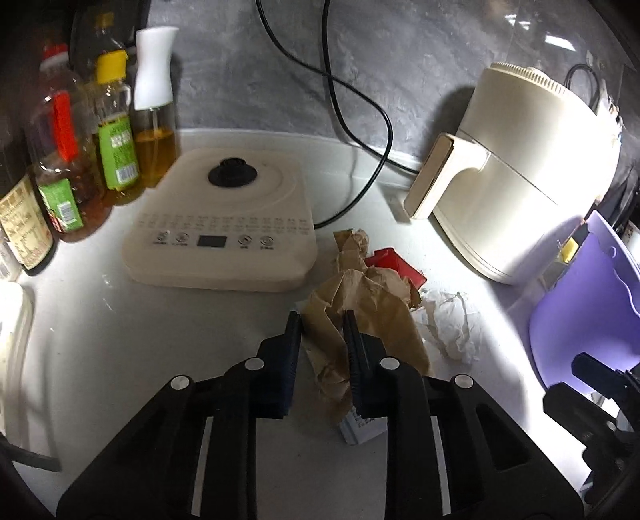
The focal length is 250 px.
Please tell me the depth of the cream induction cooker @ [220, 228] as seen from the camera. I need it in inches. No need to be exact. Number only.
8

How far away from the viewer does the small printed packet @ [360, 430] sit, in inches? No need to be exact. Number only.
4

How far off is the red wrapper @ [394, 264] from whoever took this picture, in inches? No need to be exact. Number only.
8

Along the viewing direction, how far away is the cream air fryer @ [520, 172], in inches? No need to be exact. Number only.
7

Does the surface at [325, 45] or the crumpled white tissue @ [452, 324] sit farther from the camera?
surface at [325, 45]

